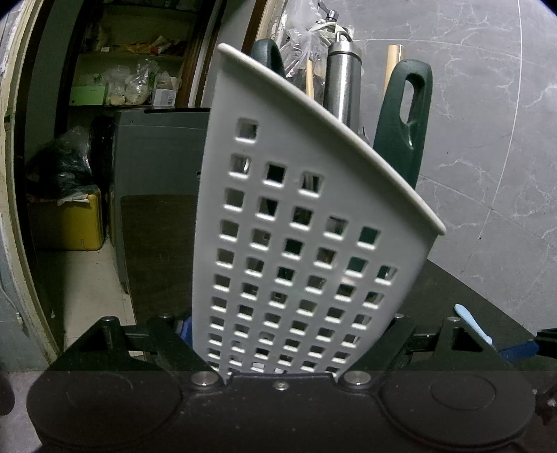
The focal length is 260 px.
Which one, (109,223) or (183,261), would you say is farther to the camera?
(109,223)

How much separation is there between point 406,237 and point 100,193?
5.483 ft

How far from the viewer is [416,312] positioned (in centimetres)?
28.8

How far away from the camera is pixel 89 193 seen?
1160 millimetres

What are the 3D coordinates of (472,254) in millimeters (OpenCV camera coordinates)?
(337, 15, 390)

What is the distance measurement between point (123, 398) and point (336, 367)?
8.1 centimetres

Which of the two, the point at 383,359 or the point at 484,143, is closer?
the point at 383,359

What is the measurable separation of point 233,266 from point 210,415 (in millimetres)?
46

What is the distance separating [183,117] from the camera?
2.946 feet

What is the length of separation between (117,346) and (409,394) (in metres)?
0.086

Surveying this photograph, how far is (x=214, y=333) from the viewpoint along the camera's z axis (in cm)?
9.6

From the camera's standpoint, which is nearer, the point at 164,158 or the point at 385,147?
the point at 385,147

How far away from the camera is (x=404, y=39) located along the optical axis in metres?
0.413

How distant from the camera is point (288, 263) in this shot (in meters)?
0.078

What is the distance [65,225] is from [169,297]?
1.523 m

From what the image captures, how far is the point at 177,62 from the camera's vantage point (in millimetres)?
1440

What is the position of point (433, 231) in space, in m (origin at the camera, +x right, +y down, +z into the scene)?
(0.042, -0.004, 0.067)

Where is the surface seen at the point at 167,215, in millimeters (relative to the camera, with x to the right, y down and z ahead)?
(-181, -47, 361)

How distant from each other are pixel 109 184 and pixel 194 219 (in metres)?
1.060

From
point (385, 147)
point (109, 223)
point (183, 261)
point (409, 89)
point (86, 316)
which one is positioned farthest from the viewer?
point (109, 223)

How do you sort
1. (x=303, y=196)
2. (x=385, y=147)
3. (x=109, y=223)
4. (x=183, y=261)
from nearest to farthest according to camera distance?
(x=303, y=196), (x=385, y=147), (x=183, y=261), (x=109, y=223)

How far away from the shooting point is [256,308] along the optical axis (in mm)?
88

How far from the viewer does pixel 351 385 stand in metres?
0.056
